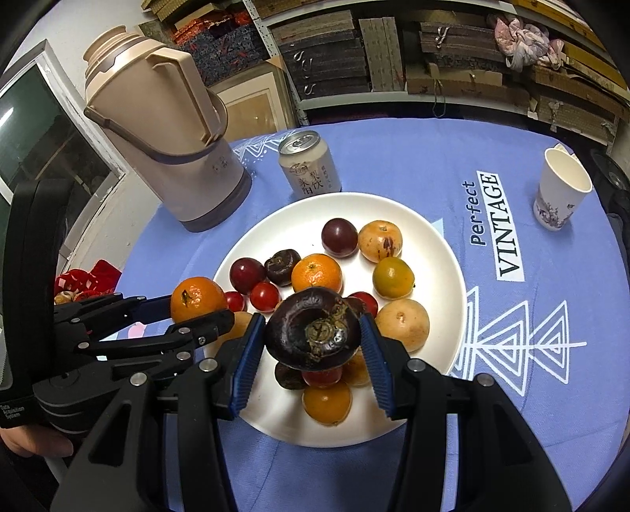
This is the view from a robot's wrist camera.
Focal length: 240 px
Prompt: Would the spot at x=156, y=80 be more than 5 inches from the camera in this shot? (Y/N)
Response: Y

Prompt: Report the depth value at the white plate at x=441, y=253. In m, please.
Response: 0.199 meters

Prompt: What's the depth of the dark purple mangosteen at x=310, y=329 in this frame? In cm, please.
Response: 11.0 centimeters

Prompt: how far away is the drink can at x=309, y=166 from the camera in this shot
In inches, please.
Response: 10.4 inches

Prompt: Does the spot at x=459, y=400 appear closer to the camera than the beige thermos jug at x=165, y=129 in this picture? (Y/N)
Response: Y

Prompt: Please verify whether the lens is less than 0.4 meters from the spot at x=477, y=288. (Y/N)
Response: Y

